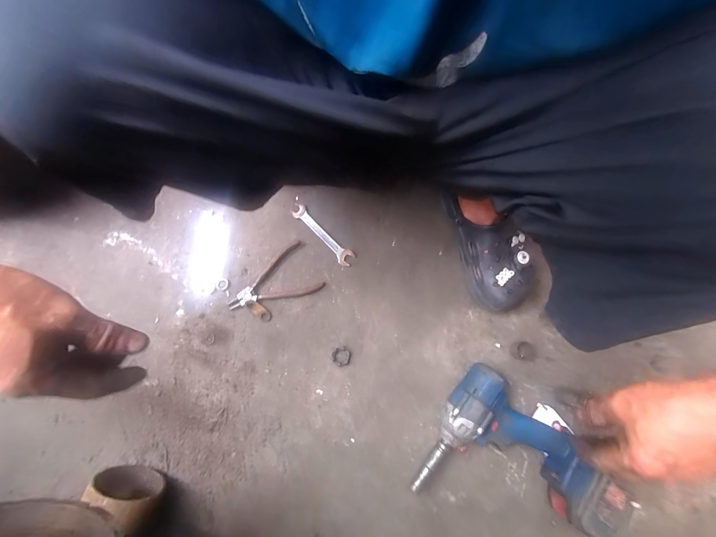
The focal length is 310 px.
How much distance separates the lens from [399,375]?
1.628 ft

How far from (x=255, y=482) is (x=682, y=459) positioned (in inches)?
19.25

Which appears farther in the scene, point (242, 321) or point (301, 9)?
point (242, 321)

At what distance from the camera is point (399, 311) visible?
52.2 cm

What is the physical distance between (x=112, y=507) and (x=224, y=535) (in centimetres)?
15.9

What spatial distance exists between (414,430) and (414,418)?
1.8 centimetres

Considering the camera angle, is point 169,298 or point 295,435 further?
point 169,298

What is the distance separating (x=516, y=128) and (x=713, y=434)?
0.863 feet

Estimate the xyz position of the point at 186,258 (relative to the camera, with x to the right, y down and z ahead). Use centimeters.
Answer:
(-30.0, -1.7, 54.5)

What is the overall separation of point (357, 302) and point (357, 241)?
10.5 cm

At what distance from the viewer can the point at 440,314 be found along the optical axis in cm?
51.8

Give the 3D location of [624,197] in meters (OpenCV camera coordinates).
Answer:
(0.144, -0.039, 0.169)

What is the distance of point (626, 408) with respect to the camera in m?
0.264

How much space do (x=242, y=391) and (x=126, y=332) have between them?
285mm

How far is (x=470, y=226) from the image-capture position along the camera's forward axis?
48.8 cm

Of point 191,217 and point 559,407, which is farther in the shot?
point 191,217

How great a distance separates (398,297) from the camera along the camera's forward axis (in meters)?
0.527

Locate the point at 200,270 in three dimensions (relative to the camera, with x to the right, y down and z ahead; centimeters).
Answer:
(-27.1, 0.3, 53.7)

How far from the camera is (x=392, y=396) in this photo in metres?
0.489

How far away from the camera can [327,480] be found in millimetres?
464

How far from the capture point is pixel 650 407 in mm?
253
